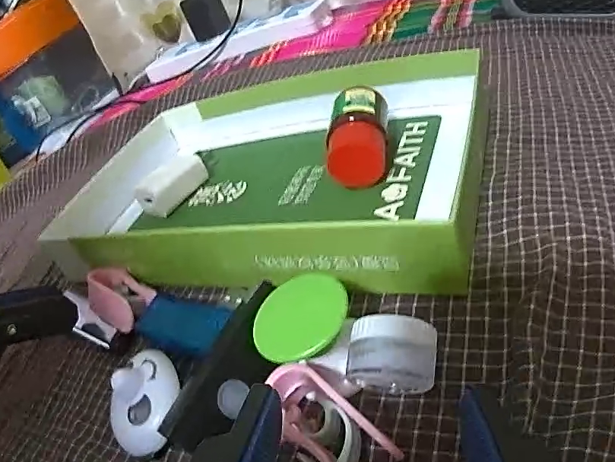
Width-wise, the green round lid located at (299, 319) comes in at 1.3in.
